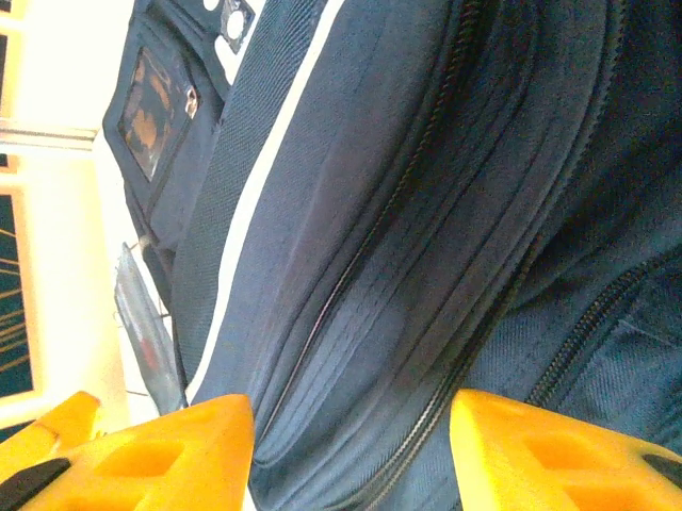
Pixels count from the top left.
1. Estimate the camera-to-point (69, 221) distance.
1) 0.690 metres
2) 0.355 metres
1
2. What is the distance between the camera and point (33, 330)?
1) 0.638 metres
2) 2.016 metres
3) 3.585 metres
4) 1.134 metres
1
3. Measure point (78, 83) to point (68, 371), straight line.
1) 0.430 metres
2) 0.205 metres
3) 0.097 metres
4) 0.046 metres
1
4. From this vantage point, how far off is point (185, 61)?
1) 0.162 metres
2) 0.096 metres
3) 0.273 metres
3
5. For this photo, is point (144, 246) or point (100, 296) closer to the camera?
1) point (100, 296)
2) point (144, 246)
2
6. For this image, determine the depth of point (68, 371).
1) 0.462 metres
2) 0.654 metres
2
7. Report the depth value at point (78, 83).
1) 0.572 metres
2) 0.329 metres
1
